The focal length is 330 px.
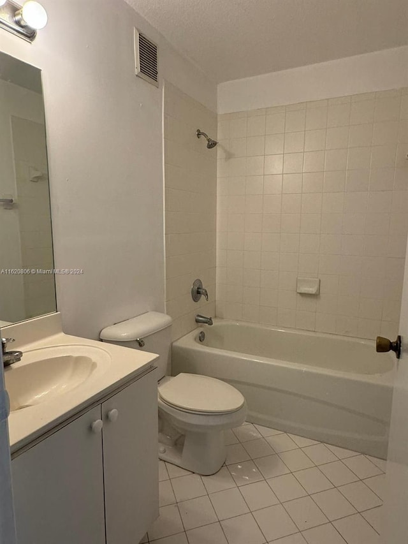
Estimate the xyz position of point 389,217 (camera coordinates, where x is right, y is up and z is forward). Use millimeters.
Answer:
(1264, 369, 2230)

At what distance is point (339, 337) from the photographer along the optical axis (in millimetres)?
2428

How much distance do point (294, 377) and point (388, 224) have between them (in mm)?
1222

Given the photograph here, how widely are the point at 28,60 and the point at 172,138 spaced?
1000 millimetres

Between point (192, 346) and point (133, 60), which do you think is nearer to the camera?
point (133, 60)

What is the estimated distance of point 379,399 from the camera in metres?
1.80

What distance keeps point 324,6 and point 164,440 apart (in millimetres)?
2471

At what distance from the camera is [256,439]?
1989mm

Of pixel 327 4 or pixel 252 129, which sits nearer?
pixel 327 4

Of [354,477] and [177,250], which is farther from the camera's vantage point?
[177,250]

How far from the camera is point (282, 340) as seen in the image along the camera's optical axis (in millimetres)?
2604

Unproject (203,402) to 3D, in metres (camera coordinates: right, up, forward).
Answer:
(0.00, -0.64, 1.61)

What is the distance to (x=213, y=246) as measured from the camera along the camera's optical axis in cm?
275

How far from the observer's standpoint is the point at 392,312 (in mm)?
2287

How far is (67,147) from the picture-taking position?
4.57ft

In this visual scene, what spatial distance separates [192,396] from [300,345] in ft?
3.90

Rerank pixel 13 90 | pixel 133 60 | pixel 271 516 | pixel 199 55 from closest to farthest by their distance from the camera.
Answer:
pixel 13 90
pixel 271 516
pixel 133 60
pixel 199 55

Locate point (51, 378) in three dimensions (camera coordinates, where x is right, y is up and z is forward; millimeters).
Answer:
(-543, -378, 1166)

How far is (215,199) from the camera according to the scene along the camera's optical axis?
275cm

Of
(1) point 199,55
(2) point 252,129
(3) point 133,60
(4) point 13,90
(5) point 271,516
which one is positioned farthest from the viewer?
(2) point 252,129

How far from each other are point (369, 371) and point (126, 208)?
196cm

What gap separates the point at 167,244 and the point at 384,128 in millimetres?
1634

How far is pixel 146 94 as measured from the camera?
1836 mm
